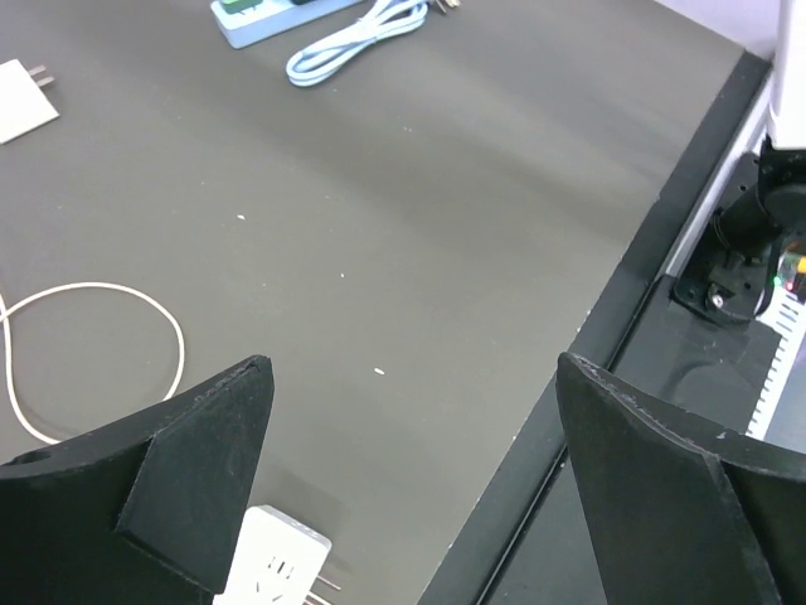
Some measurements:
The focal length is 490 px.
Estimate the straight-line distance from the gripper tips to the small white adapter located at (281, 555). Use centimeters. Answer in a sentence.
I'd put it at 21.3 cm.
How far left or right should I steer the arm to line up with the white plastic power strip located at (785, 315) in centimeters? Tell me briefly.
Estimate: 33.9 cm right.
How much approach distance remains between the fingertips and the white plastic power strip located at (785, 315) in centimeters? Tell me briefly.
Looks like 19.8 cm.
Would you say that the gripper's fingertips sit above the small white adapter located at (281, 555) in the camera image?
Yes.
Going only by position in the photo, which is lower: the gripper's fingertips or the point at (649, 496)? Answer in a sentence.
In the photo, the point at (649, 496) appears lower than the gripper's fingertips.
